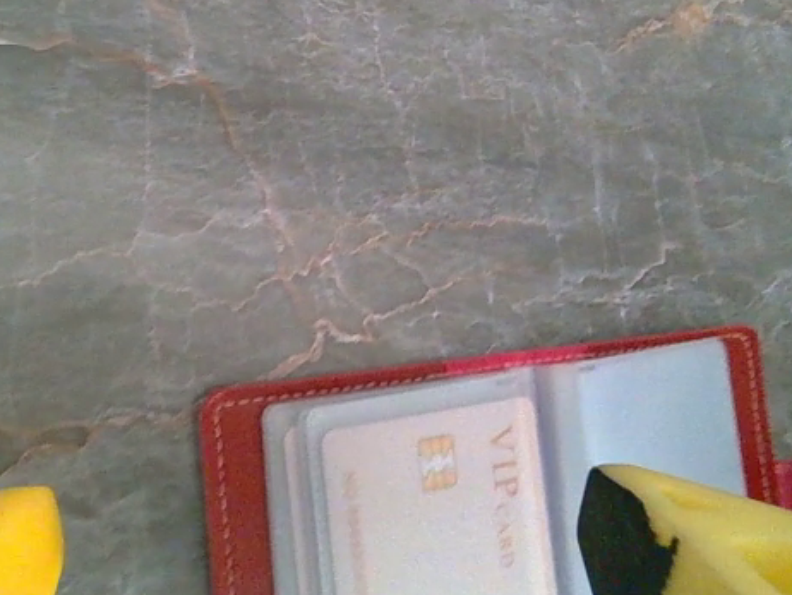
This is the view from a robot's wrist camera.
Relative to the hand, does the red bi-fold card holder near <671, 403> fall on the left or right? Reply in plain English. With respect to the fingers, the red bi-fold card holder near <671, 403> is located on the right.
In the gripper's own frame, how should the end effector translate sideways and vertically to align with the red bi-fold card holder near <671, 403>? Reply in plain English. The alignment correction needed for the red bi-fold card holder near <671, 403> in the end effector's frame is 3.6 inches right and 1.6 inches down.
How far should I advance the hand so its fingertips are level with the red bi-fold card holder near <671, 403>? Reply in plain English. The along-axis distance from the fingertips to the red bi-fold card holder near <671, 403> works out to 2.9 inches.
